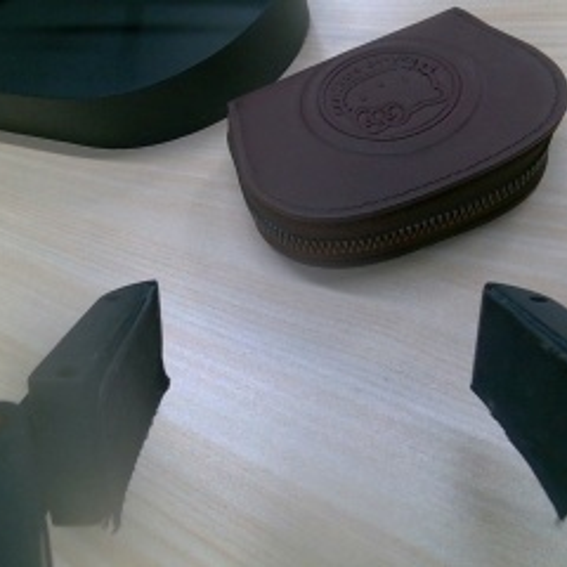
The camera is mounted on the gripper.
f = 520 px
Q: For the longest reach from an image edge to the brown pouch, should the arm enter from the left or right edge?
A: left
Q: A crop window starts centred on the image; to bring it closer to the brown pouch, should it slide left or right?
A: right
